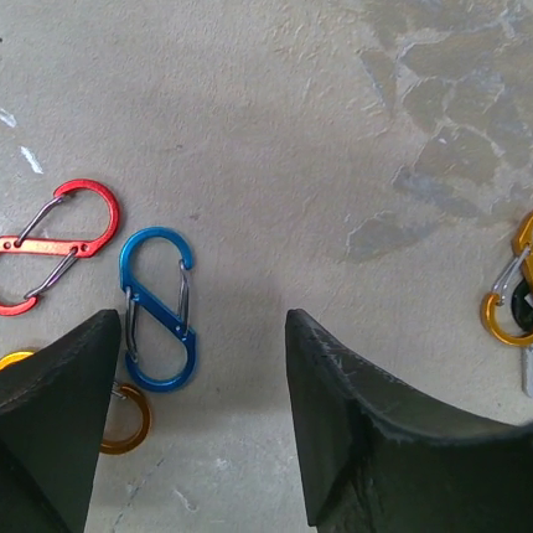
Are both of these false from the camera's view: 'the orange carabiner near [8, 244] is right of the gripper' and 'the gripper is left of the orange carabiner near [8, 244]'? -> yes
Between the orange carabiner near [8, 244] and the blue carabiner near [176, 322], which has the larger pixel column number, counting from the image's left edge: the blue carabiner near [176, 322] or the orange carabiner near [8, 244]? -> the blue carabiner
Between saying the blue carabiner near [176, 322] is on the photo's right and saying it is on the photo's left, which is accurate, the second or the first? -> the second
